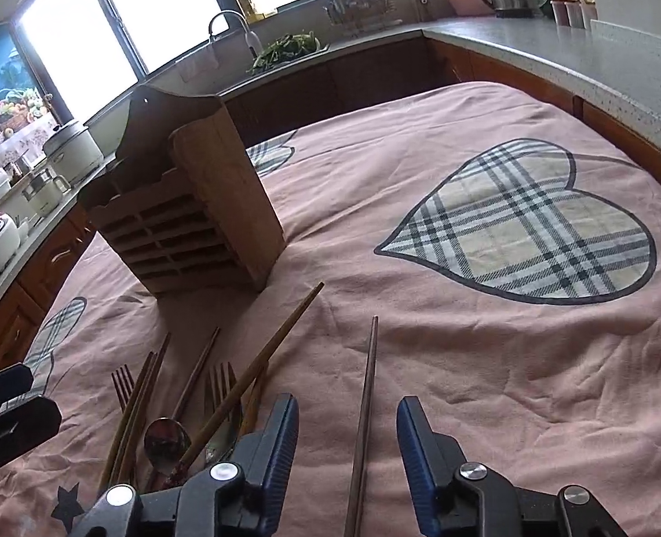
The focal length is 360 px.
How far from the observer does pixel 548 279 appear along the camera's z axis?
0.592 ft

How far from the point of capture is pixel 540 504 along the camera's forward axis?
59 mm

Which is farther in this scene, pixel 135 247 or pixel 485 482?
pixel 135 247

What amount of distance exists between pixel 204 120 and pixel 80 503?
0.29 m

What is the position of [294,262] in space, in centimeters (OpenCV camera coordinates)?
(-2.9, -0.5, 28.7)

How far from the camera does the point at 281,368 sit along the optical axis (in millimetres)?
210

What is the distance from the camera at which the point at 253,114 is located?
4.153ft

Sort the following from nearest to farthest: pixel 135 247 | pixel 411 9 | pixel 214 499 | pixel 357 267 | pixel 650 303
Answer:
pixel 214 499
pixel 650 303
pixel 357 267
pixel 135 247
pixel 411 9

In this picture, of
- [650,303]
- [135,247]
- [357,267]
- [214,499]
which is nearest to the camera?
[214,499]

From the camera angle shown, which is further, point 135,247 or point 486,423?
point 135,247

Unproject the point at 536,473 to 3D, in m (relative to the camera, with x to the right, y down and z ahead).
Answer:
(0.083, 0.080, 0.108)

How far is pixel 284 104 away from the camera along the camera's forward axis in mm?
1243

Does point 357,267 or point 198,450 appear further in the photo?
point 357,267

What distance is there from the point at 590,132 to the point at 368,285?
294 mm

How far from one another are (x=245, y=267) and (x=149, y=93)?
0.17 meters

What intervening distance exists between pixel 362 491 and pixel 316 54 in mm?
1350

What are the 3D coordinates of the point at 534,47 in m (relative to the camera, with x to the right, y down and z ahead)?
(0.344, -0.401, 0.458)

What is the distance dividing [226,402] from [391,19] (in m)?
1.68

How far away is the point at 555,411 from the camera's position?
0.13 metres

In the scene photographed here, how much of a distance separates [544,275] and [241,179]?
0.718 ft

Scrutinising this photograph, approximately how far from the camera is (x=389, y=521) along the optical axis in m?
0.12

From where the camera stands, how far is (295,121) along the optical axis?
4.240 feet

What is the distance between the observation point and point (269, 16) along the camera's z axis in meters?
1.43
